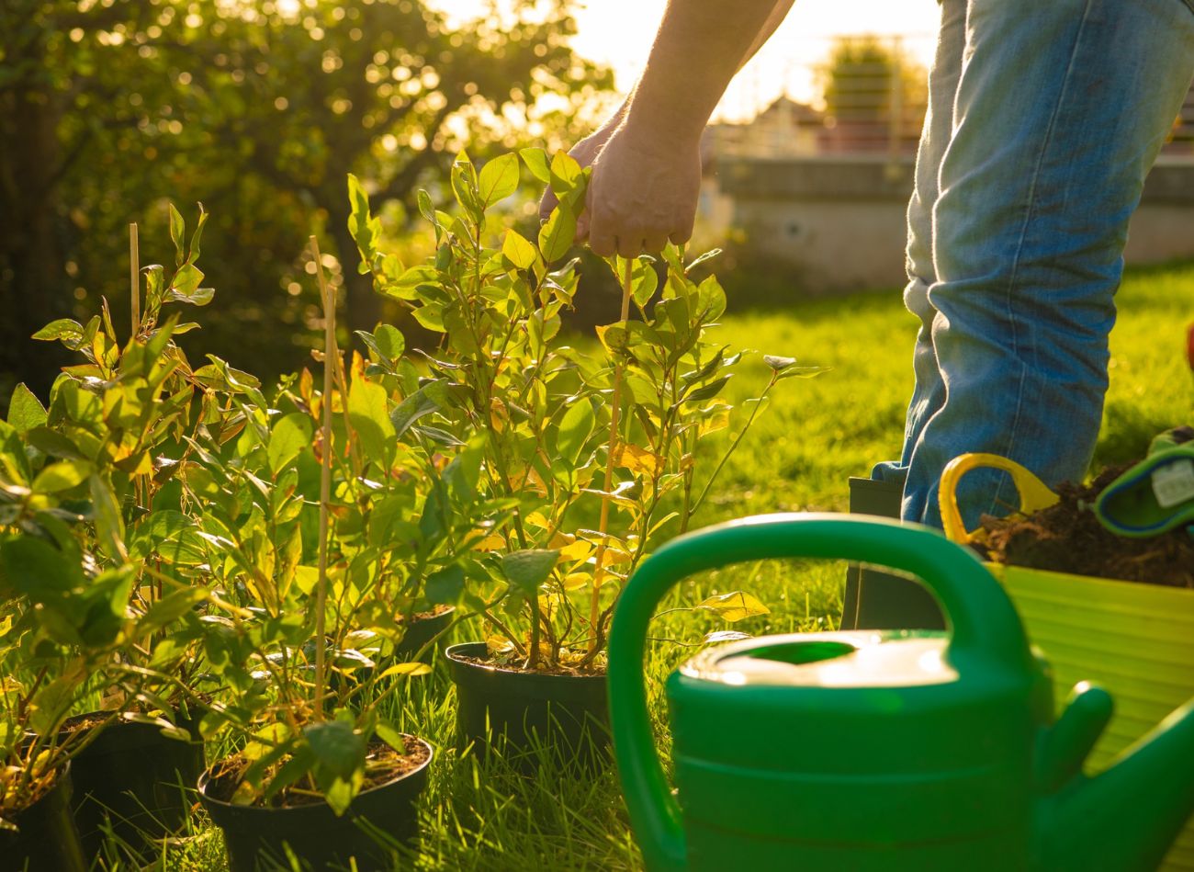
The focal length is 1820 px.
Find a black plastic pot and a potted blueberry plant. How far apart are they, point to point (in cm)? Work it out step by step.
Black plastic pot: pixel (529, 712), depth ≈ 180.4 cm
Potted blueberry plant: pixel (559, 441), depth ≈ 179.2 cm
Difference across the image ≈ 27.0 cm
Depth difference = 180.4 - 179.2 = 1.2 cm
Total distance = √(difference across the image² + depth difference²) = √(27.0² + 1.2²) = 27.0 cm
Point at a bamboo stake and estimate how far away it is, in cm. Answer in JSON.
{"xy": [325, 476], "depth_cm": 149.5}
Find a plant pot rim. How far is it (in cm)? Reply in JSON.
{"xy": [311, 807], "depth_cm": 154.3}
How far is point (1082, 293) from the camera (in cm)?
170.1
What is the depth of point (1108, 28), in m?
1.650
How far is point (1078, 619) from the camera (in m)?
1.365
